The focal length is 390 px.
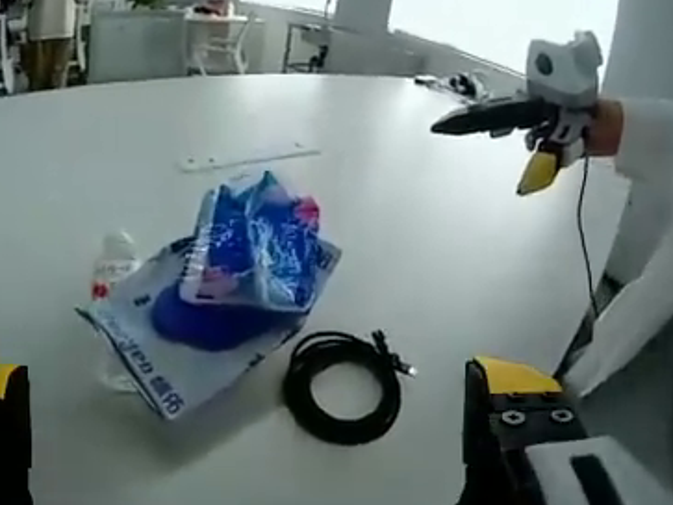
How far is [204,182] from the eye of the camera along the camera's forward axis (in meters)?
0.566

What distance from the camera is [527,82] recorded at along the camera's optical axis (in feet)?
1.203

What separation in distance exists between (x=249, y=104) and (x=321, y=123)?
0.645 ft

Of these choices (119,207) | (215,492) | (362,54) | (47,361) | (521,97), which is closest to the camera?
(215,492)

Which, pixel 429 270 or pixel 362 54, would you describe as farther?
pixel 362 54

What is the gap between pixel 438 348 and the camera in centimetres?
40.6

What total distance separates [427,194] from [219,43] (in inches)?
124.62

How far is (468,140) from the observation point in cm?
107.9

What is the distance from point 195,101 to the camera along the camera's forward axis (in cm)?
87.2

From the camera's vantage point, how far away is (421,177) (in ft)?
2.510

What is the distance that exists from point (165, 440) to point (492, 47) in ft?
9.258

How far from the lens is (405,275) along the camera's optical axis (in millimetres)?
497

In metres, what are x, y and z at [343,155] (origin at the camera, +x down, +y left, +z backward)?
(-0.193, -0.018, -0.769)

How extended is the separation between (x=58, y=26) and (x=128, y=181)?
7.792 ft

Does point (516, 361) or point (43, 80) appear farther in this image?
point (43, 80)

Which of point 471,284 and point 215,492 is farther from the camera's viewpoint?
point 471,284

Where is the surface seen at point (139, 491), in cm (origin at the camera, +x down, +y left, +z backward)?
(17.6, 12.4, -21.4)

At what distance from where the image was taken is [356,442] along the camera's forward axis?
0.297 m

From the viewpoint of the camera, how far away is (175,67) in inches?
58.82

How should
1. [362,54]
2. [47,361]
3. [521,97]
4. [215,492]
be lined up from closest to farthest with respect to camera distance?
[215,492] < [47,361] < [521,97] < [362,54]

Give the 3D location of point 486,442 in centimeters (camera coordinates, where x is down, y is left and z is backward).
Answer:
(4.6, -3.9, -8.3)

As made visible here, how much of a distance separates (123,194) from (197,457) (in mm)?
394

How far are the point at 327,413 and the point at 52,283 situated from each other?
304 mm
